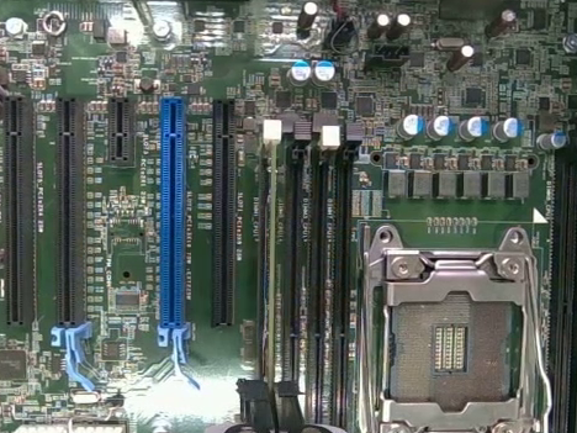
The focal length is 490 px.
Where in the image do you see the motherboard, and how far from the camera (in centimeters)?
[128,204], 19.3 centimeters

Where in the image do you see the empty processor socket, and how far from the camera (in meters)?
(453,326), 0.205 meters

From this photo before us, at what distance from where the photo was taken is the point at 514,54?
8.42 inches

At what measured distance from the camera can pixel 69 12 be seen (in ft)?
0.63

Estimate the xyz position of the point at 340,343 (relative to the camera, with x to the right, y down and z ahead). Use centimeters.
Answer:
(2.2, 5.3, 20.1)

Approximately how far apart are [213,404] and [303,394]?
38 millimetres

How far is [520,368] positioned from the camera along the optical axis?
208 millimetres

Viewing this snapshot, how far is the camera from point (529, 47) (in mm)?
215

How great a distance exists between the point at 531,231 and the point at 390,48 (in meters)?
0.10

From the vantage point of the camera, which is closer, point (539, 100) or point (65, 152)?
point (65, 152)

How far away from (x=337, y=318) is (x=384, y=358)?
0.03 meters

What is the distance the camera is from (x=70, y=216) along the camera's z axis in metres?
0.19

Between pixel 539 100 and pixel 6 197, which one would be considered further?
pixel 539 100

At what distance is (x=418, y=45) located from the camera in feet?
0.69

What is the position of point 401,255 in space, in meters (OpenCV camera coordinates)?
(0.046, 0.016, 0.202)

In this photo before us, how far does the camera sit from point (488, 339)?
20.7 cm

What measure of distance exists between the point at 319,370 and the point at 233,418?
0.135 feet

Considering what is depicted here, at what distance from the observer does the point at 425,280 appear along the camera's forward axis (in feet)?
0.66
